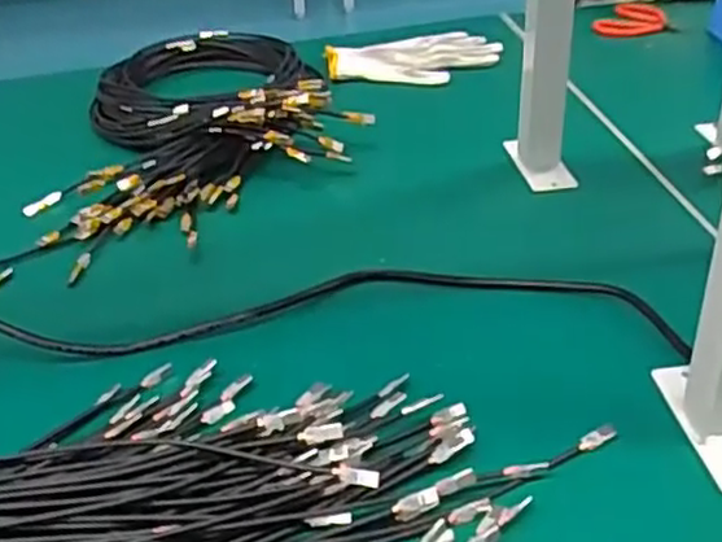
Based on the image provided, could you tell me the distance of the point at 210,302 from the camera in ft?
2.184

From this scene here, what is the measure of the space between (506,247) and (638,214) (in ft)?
0.369

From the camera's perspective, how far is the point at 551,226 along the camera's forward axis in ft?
2.381

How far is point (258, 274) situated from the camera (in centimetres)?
69.1

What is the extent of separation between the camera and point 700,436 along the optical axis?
0.479 m

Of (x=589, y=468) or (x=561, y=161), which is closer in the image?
(x=589, y=468)

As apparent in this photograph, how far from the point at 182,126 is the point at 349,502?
50.4cm

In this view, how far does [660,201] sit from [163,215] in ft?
1.388

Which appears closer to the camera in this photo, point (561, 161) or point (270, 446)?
point (270, 446)

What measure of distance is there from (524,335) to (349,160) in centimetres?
28.4

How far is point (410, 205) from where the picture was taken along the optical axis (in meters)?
0.744

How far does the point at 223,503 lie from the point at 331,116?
1.510 feet

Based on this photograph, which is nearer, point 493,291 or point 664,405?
point 664,405

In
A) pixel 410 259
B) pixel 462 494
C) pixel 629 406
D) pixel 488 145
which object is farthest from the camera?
pixel 488 145

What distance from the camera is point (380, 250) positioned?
2.342 feet

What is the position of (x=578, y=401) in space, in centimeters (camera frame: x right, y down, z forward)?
(12.9, 7.7, 50.6)

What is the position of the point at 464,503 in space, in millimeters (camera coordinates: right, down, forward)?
(54, 122, 445)

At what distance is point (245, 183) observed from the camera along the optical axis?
0.765 m

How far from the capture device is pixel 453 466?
46.3 cm

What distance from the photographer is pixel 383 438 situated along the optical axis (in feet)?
1.577

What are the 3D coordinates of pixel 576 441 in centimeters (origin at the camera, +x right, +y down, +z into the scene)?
(12.0, 9.6, 47.9)

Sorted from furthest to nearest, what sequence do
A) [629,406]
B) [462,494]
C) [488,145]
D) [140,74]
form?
[140,74] → [488,145] → [629,406] → [462,494]
